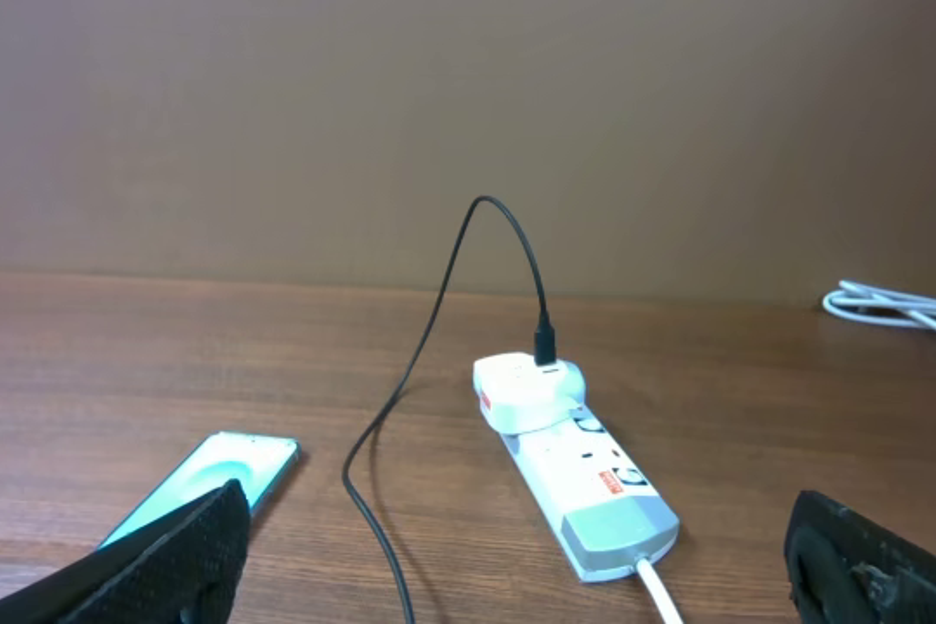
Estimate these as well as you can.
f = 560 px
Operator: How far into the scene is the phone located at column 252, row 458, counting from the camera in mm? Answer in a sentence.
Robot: Measured from the camera, the phone located at column 252, row 458 is 369 mm away.
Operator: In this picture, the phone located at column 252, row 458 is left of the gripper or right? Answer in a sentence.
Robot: Measured against the claw, the phone located at column 252, row 458 lies left.
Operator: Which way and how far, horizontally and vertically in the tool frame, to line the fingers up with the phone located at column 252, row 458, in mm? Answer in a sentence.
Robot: In the gripper's own frame, pointing the fingers straight at the phone located at column 252, row 458 calls for a shift of 177 mm left and 171 mm down.
